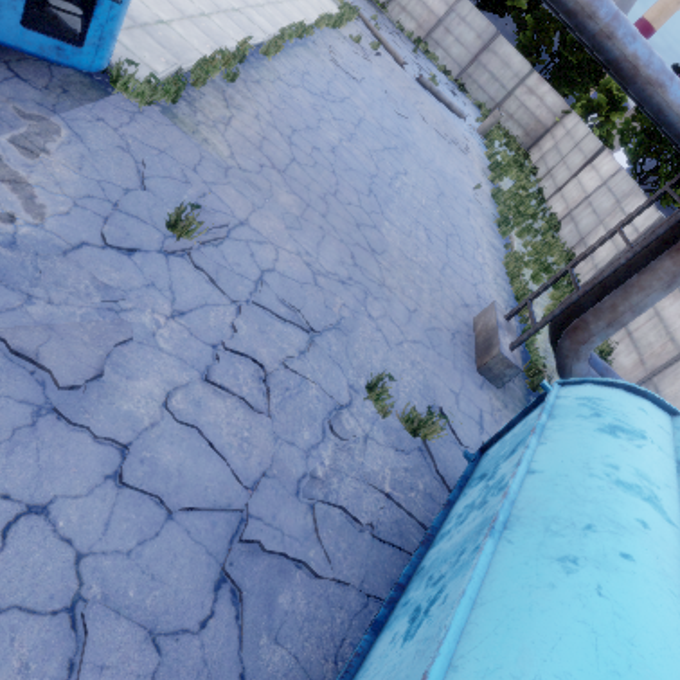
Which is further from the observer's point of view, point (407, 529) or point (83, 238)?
point (407, 529)

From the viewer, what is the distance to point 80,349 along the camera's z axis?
513cm

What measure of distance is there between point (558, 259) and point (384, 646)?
17.7 m

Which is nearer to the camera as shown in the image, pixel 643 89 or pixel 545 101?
pixel 643 89

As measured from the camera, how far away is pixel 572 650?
2994 millimetres

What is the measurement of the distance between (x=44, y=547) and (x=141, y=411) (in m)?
1.30

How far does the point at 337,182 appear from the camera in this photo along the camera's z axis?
11.2m

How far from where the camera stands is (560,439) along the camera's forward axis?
16.9ft

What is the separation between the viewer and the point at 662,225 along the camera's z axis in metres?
8.41

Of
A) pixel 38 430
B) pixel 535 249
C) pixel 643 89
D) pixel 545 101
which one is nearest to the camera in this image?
pixel 38 430

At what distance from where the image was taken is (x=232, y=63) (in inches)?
430

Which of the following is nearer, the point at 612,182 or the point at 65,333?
the point at 65,333

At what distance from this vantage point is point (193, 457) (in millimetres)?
5314

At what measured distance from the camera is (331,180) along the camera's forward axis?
11062mm

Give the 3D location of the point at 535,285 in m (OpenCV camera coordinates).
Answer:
(5.73, -1.63, 16.18)

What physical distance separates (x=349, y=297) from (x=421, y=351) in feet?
4.92

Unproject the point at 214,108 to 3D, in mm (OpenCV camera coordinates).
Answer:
(-2093, -3961, 9660)

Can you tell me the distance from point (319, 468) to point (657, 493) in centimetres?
322

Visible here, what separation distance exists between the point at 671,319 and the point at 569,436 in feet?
39.7

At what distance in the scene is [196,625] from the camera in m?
4.57

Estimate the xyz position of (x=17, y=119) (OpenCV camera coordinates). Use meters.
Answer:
(-3.47, -2.43, 6.43)

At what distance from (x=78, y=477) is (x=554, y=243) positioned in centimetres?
1949

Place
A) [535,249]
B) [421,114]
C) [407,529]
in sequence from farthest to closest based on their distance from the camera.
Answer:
1. [421,114]
2. [535,249]
3. [407,529]
